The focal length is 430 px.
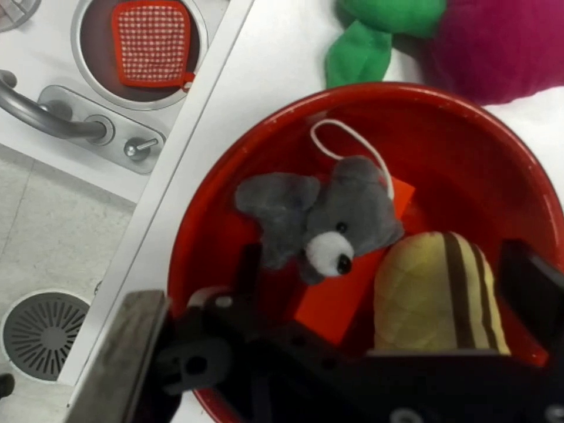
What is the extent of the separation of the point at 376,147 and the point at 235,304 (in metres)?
0.103

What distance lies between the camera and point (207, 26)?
0.547 metres

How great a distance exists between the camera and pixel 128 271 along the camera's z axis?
20.8 cm

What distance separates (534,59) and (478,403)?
0.460ft

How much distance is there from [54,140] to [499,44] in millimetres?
537

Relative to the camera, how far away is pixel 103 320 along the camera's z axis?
0.693ft

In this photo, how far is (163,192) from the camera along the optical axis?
0.202 metres

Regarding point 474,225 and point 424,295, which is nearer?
point 424,295

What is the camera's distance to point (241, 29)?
0.193m

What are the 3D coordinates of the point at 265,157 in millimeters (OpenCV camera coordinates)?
(-6, -21, 165)

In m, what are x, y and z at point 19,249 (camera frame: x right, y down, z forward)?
(-0.608, 0.089, 1.034)

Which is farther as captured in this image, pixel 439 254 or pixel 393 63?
pixel 393 63

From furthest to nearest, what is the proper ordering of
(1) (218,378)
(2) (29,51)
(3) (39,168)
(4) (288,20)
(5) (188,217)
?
(3) (39,168) → (2) (29,51) → (4) (288,20) → (5) (188,217) → (1) (218,378)

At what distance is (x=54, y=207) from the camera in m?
1.022

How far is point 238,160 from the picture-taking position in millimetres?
153

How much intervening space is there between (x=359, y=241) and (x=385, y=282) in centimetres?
4.5

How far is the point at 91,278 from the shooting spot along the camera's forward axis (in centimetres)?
105.3

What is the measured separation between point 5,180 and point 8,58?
1.849ft

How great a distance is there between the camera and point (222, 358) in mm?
117

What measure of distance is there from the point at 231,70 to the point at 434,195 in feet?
0.360

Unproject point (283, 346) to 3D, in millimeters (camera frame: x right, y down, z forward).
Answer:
(0, 28, 88)

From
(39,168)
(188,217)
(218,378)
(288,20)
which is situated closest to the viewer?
(218,378)

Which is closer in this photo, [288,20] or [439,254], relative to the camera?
[439,254]
